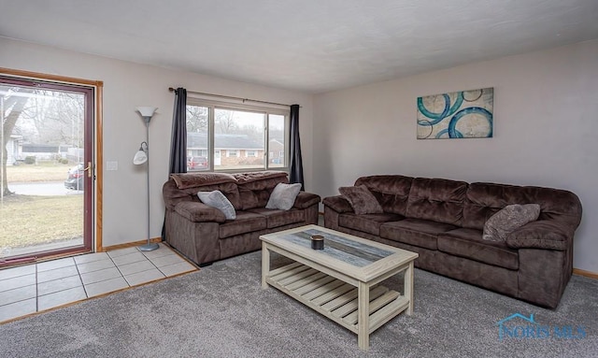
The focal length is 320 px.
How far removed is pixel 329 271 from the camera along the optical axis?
231 cm

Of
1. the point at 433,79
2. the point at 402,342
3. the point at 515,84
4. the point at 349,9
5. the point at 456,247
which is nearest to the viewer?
the point at 402,342

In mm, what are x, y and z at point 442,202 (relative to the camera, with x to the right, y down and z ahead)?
(1758, 286, 3861)

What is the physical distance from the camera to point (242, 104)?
517cm

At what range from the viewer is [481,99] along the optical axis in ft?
12.8

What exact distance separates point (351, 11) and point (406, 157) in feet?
8.88

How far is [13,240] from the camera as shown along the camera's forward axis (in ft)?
11.6

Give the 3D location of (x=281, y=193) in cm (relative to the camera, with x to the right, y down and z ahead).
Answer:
(-25, 20, 459)

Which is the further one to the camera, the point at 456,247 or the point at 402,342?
the point at 456,247

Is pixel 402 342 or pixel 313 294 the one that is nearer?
pixel 402 342

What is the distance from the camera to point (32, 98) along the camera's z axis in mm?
3561

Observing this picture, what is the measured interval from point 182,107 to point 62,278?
2442 millimetres

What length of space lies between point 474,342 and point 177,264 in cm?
290

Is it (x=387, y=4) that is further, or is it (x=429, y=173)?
(x=429, y=173)

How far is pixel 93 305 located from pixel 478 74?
477cm

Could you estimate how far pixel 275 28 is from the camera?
2.93 m

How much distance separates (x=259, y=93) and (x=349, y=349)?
168 inches

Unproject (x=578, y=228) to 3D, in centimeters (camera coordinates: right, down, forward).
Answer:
(296, 52, 333)

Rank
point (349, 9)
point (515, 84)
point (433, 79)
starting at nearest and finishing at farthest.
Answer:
point (349, 9) < point (515, 84) < point (433, 79)

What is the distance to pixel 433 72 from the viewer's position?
4.38 m

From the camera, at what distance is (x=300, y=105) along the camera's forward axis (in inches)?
237

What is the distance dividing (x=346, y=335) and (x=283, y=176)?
3262mm

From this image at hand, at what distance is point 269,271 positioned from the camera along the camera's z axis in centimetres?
306
